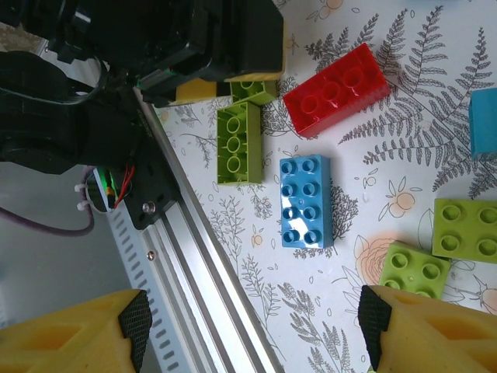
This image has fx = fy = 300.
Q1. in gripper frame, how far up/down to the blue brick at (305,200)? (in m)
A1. 0.026 metres down

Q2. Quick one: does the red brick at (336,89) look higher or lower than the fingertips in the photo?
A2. Higher

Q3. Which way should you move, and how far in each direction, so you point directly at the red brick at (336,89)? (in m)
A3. 0.057 metres right, 0.045 metres up

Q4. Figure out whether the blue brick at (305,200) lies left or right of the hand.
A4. Right

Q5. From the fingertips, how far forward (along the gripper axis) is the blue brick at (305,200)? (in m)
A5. 0.115 metres

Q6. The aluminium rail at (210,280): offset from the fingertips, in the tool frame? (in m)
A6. 0.037 metres left, 0.123 metres down, 0.145 metres forward

